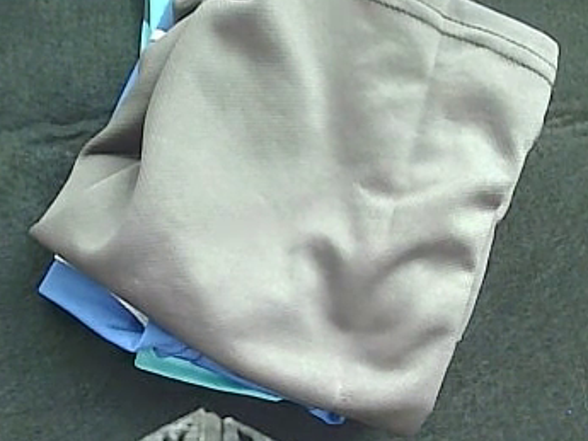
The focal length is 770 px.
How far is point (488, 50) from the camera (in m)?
0.300
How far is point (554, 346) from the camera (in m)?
0.390
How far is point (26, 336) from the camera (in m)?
0.308
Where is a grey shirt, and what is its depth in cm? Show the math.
Pixel: (312, 210)
Opposite edges: (140, 68), (487, 255)
Size in pixels = √((487 − 140)² + (255 − 68)²) = 394 px
Real size ≈ 15.2 cm
Depth = focal length × real size ÷ size in pixels = 770 × 15.2 ÷ 394 = 29.7 cm
